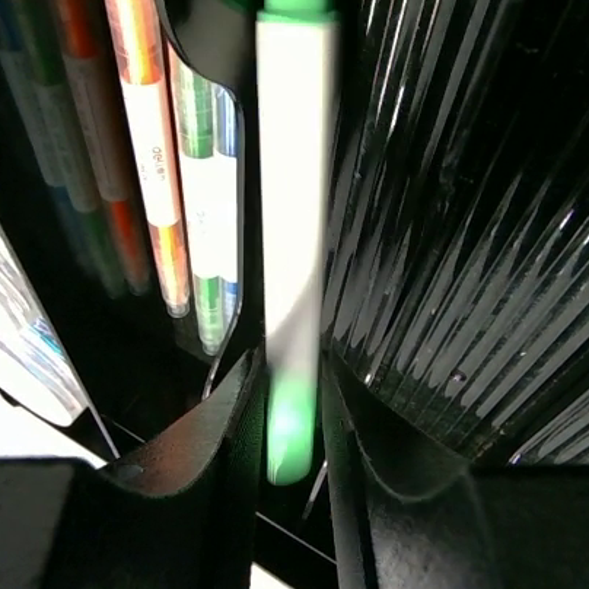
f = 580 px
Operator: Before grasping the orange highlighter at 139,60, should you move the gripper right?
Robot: No
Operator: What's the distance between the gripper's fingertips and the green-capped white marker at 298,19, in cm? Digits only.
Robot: 8.6
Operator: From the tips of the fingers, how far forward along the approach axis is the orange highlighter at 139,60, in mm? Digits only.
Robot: 32
